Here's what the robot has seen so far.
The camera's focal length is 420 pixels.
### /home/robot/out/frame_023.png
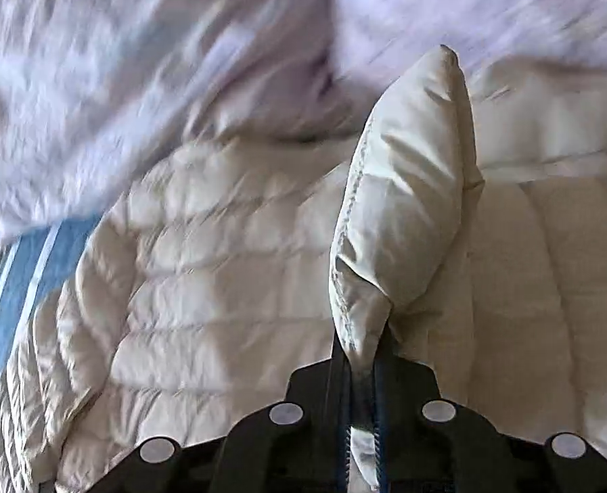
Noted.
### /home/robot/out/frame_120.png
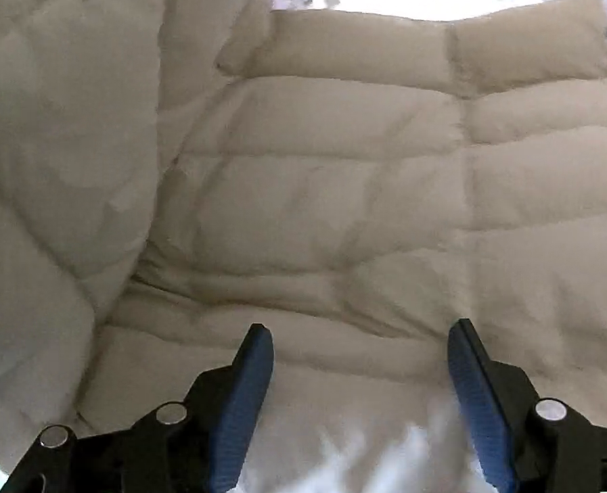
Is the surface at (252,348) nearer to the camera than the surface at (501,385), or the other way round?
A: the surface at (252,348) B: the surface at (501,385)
B

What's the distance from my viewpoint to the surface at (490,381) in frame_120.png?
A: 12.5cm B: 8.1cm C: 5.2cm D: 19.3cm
B

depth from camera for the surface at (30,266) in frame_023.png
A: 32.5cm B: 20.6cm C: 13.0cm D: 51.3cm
D

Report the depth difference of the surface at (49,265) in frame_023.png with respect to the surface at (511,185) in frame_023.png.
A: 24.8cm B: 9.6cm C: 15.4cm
A

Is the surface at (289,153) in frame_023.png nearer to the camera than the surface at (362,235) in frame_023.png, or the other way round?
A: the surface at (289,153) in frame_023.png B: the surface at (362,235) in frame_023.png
B

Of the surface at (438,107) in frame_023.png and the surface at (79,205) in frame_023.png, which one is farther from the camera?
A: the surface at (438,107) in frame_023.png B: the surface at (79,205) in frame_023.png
B

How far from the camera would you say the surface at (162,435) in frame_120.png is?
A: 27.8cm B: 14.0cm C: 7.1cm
C

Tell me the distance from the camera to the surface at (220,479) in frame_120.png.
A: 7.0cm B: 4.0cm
A

